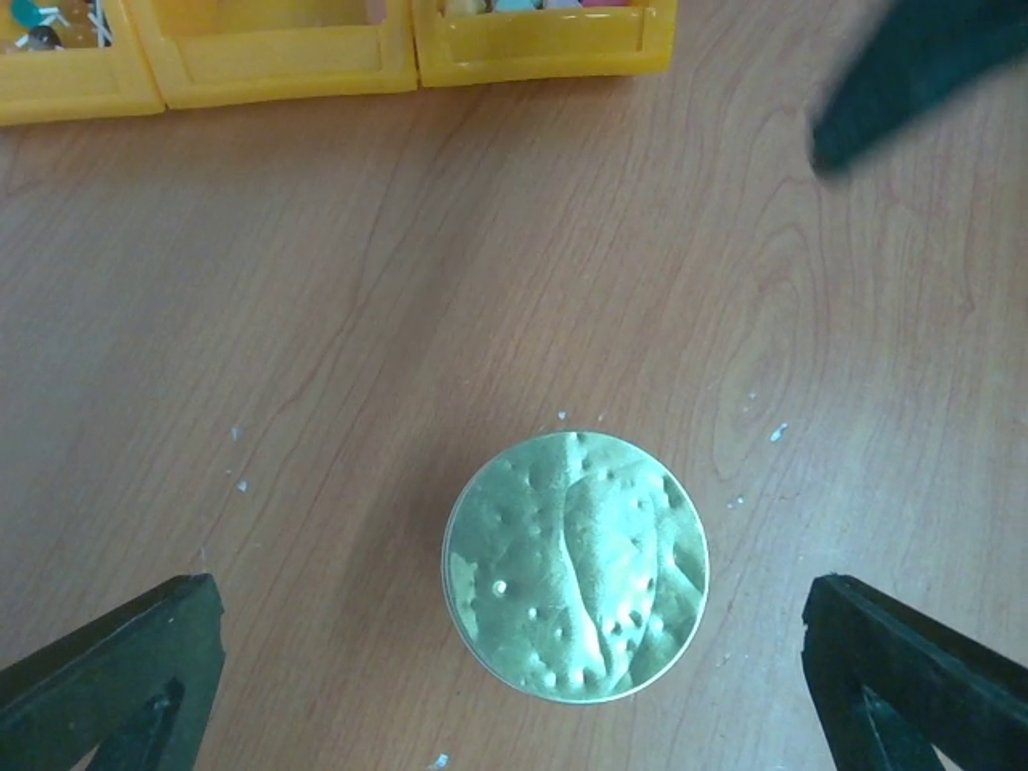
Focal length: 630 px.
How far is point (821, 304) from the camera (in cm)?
29.1
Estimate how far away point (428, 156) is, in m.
0.32
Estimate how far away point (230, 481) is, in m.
0.27
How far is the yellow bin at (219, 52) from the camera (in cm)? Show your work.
Physical size: about 12.0 cm
Edges: (146, 53), (413, 53)
Size in the image = 413 - 146 = 267 px
Distance = focal length * physical size / size in the image = 630 * 12.0 / 267 = 28.3 cm
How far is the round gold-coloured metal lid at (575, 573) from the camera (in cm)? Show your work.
Physical size: about 8.1 cm
Edges: (575, 432), (575, 702)
Size in the image = 702 - 432 = 270 px
Distance = focal length * physical size / size in the image = 630 * 8.1 / 270 = 18.9 cm
